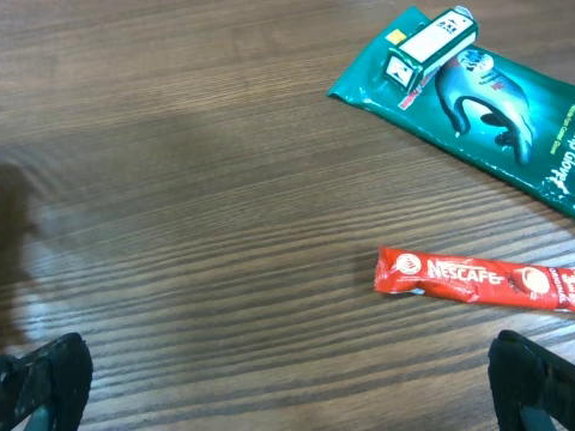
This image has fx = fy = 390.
How far ahead along the tool axis is the red sachet from the TCP? Reply in plain English.
0.135 meters along the approach axis.
Advance the TCP 0.09 meters along its approach direction: would it remain short of the green packet?
yes
Tell me whether the green packet is left or right of the end effector. Reply in plain English.
Going by the photo, right.
